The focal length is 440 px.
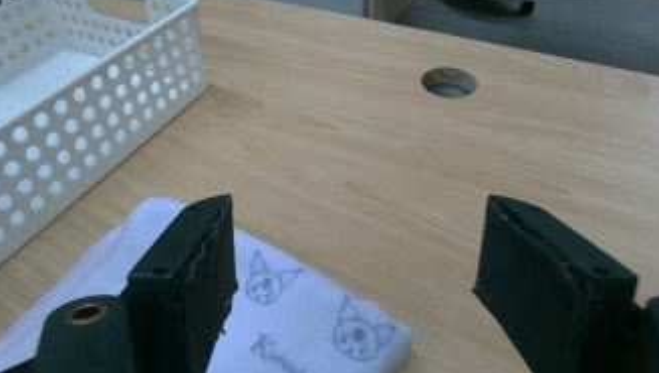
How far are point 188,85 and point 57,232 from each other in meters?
0.157

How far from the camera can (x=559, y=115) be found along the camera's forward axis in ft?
1.176

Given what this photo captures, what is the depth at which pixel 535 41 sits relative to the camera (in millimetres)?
1582

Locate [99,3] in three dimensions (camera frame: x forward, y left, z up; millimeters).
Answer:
(452, 239, 190)

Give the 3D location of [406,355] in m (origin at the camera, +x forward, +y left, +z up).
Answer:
(0.224, -0.039, -0.088)

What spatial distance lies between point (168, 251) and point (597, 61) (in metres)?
1.734

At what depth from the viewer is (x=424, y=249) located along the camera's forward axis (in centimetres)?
27.1

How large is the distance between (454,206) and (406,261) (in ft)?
0.186

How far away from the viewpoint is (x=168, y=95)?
0.352m

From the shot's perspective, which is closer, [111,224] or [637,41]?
[111,224]

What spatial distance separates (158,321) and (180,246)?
1.3cm

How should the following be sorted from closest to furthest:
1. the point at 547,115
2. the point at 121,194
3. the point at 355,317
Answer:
the point at 355,317
the point at 121,194
the point at 547,115

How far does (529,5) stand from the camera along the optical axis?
1.704 metres

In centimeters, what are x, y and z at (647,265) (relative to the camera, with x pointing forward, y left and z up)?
(25.8, -18.7, -4.6)

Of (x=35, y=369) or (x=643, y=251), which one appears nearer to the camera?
(x=35, y=369)

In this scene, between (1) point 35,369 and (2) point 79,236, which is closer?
(1) point 35,369

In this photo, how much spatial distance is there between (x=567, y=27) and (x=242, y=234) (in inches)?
70.55

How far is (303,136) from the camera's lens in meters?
0.351

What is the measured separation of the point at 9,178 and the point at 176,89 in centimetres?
14.4

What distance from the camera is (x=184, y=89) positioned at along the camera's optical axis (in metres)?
0.370

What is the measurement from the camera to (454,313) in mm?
240

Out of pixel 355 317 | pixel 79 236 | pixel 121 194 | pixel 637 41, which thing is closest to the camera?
pixel 355 317

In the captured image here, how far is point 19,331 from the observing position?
0.225 meters
